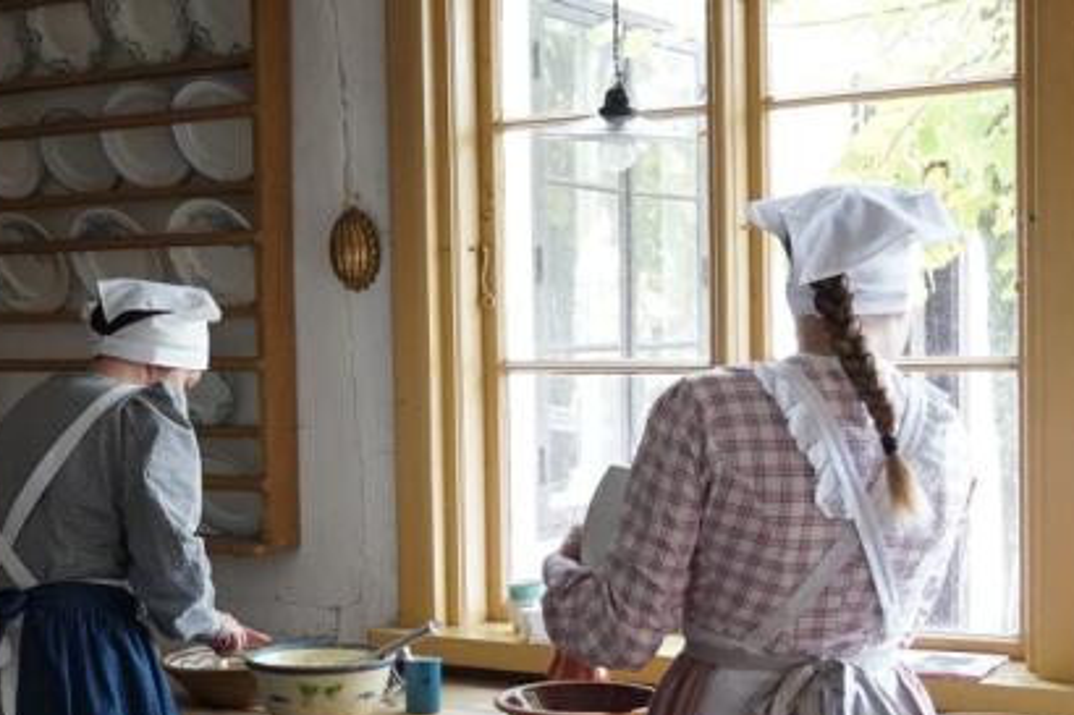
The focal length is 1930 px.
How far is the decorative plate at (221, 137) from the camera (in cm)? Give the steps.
Endpoints: (214, 79), (214, 181)
Actual size ≈ 19.8 cm
Apparent size = 181 − 79 = 102 px
Distance = focal length × actual size ÷ apparent size = 1930 × 19.8 ÷ 102 = 374.6 cm
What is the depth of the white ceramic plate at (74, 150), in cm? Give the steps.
Endpoints: (53, 109), (91, 192)
Actual size ≈ 18.8 cm
Apparent size = √((91 − 53)² + (192 − 109)²) = 91 px
Distance = focal length × actual size ÷ apparent size = 1930 × 18.8 ÷ 91 = 398.7 cm
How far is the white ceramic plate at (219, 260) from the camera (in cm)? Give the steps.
Endpoints: (219, 199), (219, 302)
Actual size ≈ 20.2 cm
Apparent size = 302 − 199 = 103 px
Distance = focal length × actual size ÷ apparent size = 1930 × 20.2 ÷ 103 = 378.5 cm
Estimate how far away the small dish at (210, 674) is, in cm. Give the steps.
Endpoints: (163, 664), (257, 691)
Actual size ≈ 17.6 cm
Apparent size = √((257 − 163)² + (691 − 664)²) = 98 px
Distance = focal length × actual size ÷ apparent size = 1930 × 17.6 ÷ 98 = 346.6 cm
